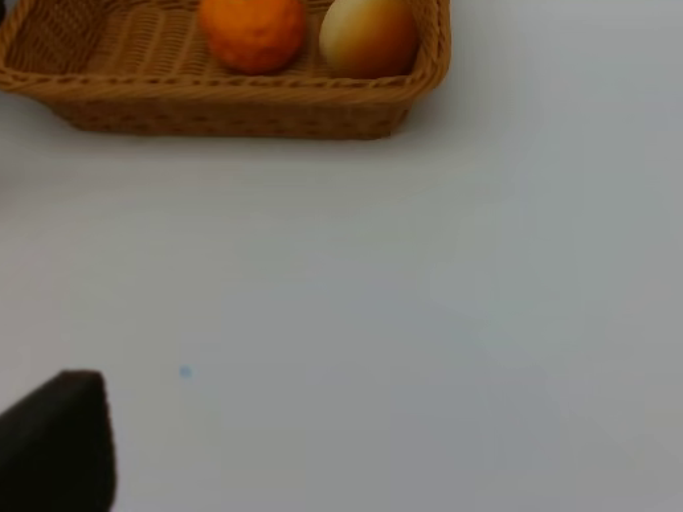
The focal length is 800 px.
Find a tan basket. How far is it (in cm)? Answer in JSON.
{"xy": [101, 41], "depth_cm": 62.7}
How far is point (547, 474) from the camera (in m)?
0.390
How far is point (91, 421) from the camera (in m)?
0.112
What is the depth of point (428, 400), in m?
0.418
